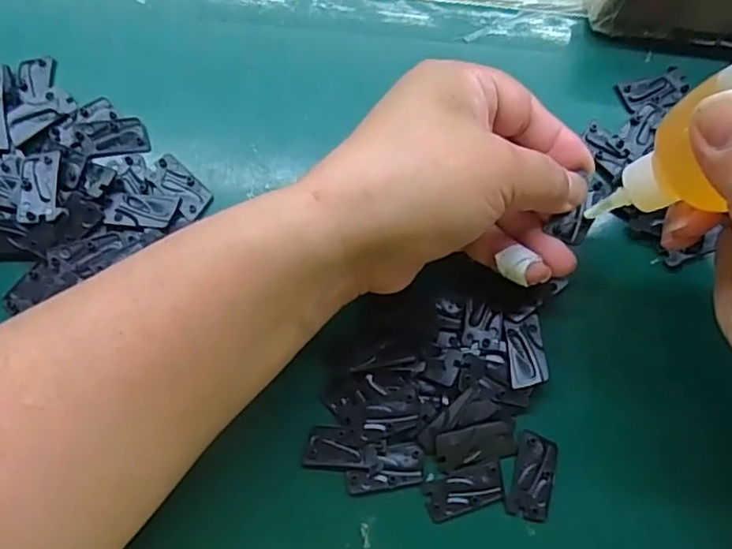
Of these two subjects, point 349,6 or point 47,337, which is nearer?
point 47,337

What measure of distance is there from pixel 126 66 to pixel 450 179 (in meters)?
0.191

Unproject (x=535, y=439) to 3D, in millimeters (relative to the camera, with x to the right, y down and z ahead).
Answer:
(74, 72, 269)

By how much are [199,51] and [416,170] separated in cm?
16.4

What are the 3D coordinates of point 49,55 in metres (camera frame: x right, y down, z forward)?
(-0.158, -0.109, 0.308)

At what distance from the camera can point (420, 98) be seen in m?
0.222

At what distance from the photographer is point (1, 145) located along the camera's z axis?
290 millimetres

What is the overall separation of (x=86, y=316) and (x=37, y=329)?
18 millimetres

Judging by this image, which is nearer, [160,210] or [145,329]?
[145,329]

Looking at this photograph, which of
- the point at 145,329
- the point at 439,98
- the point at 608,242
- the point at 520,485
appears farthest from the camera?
the point at 608,242

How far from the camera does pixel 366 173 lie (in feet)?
0.687

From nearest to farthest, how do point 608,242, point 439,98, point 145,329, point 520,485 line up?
1. point 145,329
2. point 439,98
3. point 520,485
4. point 608,242

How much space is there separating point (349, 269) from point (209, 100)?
14.0 centimetres

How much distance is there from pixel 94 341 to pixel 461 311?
0.507ft

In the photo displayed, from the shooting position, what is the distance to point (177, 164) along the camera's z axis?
29.7cm

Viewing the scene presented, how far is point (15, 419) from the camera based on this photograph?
0.194 metres

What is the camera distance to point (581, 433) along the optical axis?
27.0 cm

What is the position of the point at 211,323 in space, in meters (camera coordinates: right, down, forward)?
(-0.052, 0.017, 0.208)

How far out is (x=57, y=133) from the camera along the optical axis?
0.296 metres

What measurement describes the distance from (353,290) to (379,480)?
3.43 inches

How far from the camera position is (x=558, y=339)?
0.278 meters

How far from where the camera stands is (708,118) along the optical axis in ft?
0.619

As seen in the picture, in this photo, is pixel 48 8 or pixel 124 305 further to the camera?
pixel 48 8
